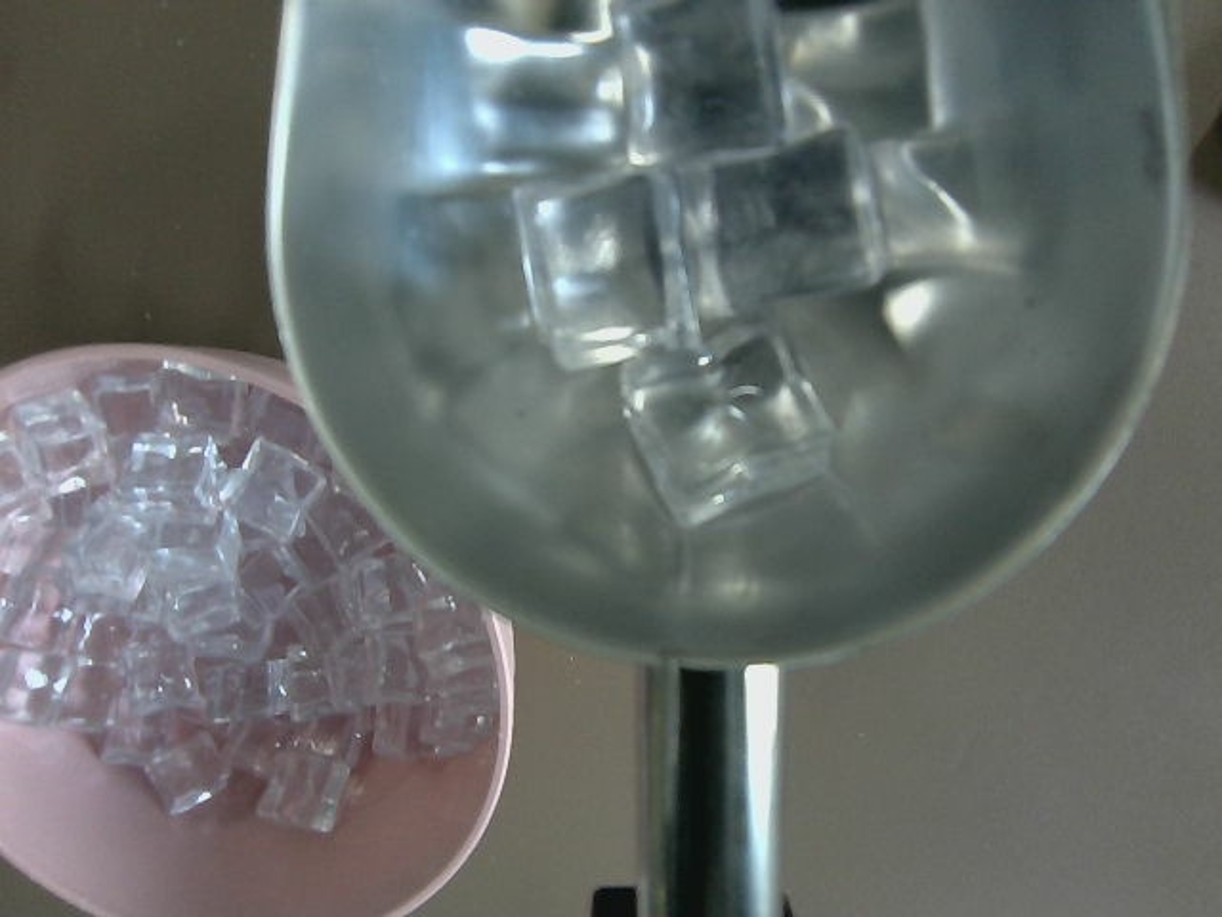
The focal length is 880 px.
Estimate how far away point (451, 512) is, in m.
0.10
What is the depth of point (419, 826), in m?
0.29
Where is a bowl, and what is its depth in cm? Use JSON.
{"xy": [86, 830], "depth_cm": 30.2}
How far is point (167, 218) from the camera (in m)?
0.32
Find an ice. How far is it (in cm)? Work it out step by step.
Position in the image: (732, 428)
Edges: (641, 451), (810, 386)
Size in pixels = √((810 − 641)² + (451 − 386)²) = 181 px
Physical size ≈ 2.0 cm
Distance = focal length × physical size ÷ size in pixels = 880 × 2.0 ÷ 181 = 9.7 cm
